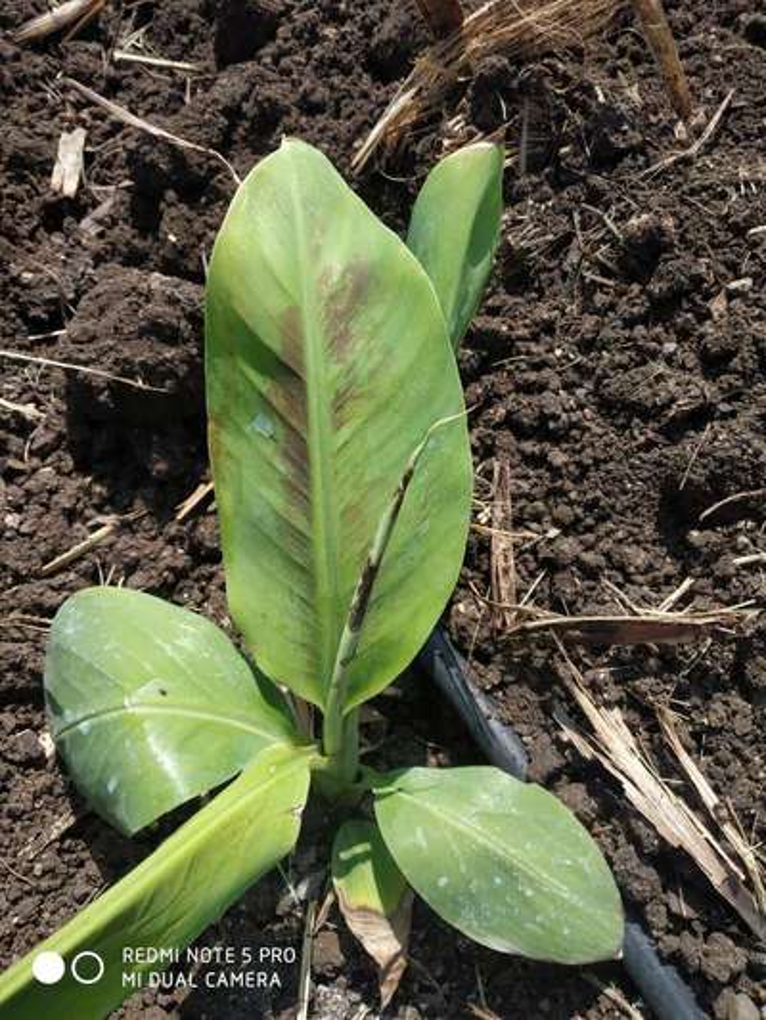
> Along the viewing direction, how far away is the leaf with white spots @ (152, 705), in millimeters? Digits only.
569
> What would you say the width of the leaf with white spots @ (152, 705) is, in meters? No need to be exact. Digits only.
0.08
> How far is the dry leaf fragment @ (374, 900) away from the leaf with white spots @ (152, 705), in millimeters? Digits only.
100
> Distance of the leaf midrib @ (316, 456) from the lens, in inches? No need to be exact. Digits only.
23
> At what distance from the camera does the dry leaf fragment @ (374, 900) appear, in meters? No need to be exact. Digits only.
0.57
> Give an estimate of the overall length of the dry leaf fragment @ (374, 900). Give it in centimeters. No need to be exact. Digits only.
6
